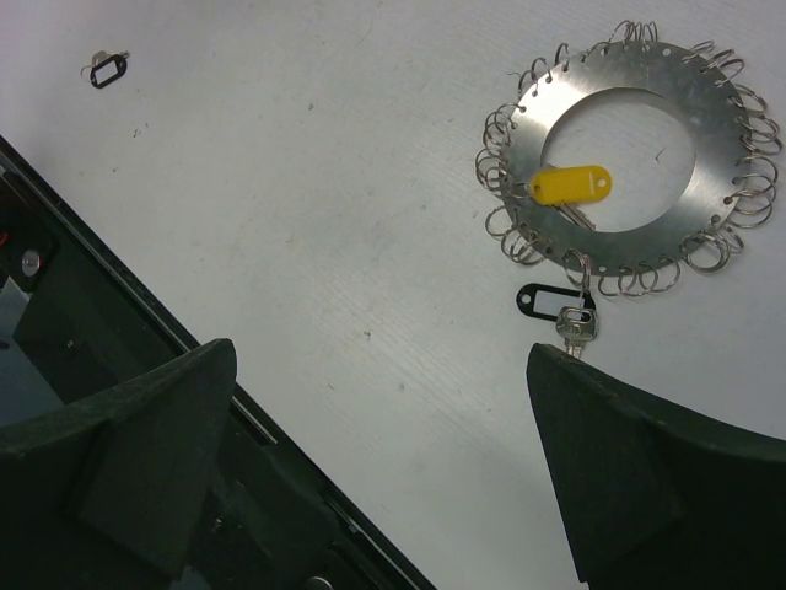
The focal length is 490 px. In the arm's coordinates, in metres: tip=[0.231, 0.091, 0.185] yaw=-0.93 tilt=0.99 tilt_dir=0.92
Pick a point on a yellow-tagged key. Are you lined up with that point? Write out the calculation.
Yellow-tagged key: at (585, 183)
Going straight down, the gripper lands at: (493, 339)
Gap right in the picture ≈ 0.060 m
Gap up in the picture ≈ 0.097 m
Picture right, in the arm's axes = (cos(yaw), sin(yaw)) = (cos(-0.93), sin(-0.93)) = (0.598, -0.802)
Picture up, in the arm's axes = (-sin(yaw), cos(yaw)) = (0.802, 0.598)
Move = gap right · picture right + gap up · picture up = 0.060 · (0.598, -0.802) + 0.097 · (0.802, 0.598) = (0.114, 0.010) m
Goal = tip + move = (0.231, 0.091) + (0.114, 0.010) = (0.345, 0.101) m
Length of the move = √(0.114² + 0.010²) = 0.114 m
Lined up (within 0.02 m)? 0.114 ≥ 0.02, so no
